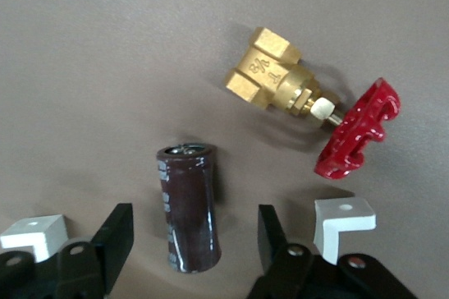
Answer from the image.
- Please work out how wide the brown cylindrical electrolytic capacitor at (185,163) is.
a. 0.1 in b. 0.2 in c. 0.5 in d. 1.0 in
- d. 1.0 in
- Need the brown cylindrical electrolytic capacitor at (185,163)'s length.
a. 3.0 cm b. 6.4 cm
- b. 6.4 cm
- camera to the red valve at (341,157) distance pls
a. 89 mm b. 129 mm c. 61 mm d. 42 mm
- b. 129 mm
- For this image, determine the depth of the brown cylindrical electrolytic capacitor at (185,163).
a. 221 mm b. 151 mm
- b. 151 mm
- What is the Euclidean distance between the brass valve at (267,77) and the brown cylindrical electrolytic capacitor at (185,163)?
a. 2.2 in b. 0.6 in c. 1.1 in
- a. 2.2 in
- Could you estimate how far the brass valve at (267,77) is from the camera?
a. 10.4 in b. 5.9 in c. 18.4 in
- b. 5.9 in
